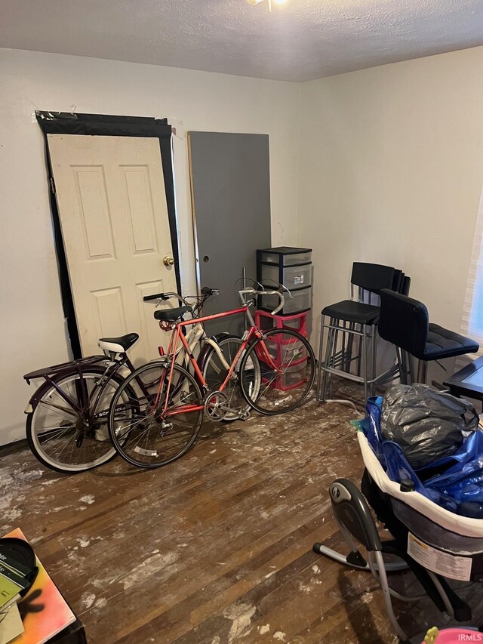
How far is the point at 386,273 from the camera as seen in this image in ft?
9.99

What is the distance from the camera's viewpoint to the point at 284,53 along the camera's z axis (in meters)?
2.55

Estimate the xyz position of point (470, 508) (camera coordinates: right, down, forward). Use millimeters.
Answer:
(651, 530, 1218)

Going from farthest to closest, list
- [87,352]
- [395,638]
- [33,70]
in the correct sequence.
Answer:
[87,352], [33,70], [395,638]

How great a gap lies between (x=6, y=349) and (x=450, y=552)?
98.4 inches

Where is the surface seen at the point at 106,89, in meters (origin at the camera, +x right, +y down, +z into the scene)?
(-0.83, -1.43, 2.64)

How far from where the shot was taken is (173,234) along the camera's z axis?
10.1 ft

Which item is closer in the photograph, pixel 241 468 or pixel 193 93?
pixel 241 468

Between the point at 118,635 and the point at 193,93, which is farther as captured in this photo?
the point at 193,93

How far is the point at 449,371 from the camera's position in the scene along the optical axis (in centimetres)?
291

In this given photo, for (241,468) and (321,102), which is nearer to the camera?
(241,468)

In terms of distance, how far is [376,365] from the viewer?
3414 millimetres

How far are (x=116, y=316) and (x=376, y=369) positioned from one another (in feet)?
6.69

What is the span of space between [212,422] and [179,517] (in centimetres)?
93

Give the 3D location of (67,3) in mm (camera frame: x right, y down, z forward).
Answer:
(-698, -1278, 1719)

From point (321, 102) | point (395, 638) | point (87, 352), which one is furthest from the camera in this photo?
point (321, 102)

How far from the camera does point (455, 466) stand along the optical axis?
4.30 feet

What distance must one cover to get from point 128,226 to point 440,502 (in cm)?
239

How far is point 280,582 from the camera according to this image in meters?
1.78

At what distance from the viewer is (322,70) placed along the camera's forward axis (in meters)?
3.05

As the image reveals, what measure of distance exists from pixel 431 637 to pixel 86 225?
2581 millimetres

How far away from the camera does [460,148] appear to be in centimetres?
263

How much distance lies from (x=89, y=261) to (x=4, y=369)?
2.74 feet
